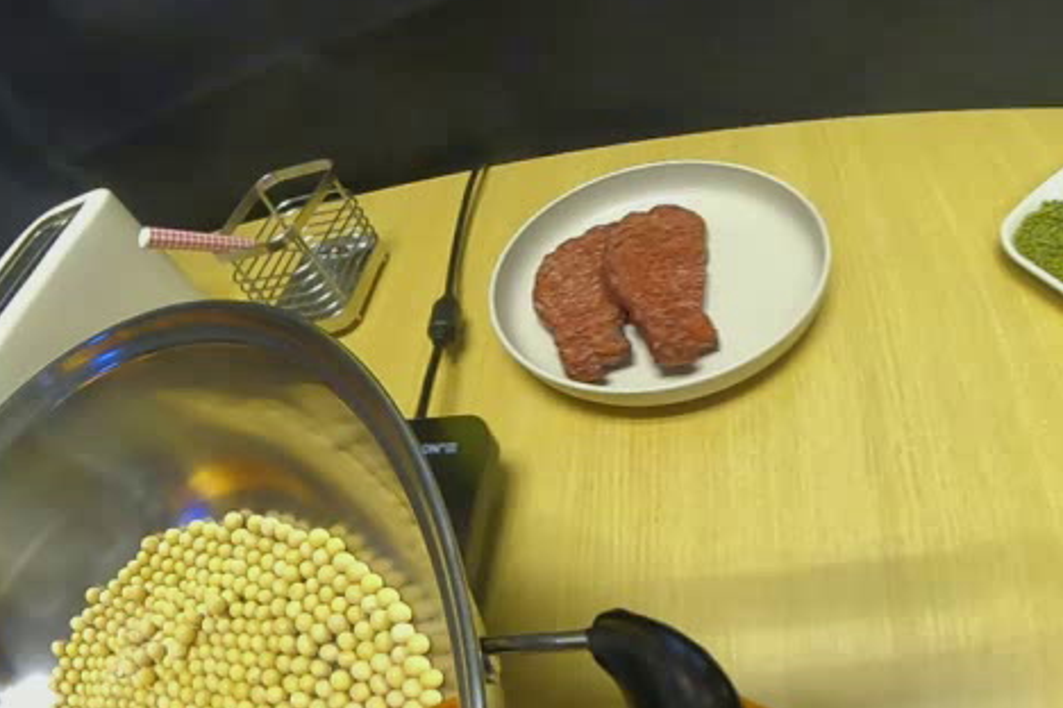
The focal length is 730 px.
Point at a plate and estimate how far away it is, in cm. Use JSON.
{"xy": [768, 253], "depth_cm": 43.9}
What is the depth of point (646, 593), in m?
0.328
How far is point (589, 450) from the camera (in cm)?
39.1
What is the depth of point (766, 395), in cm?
38.2
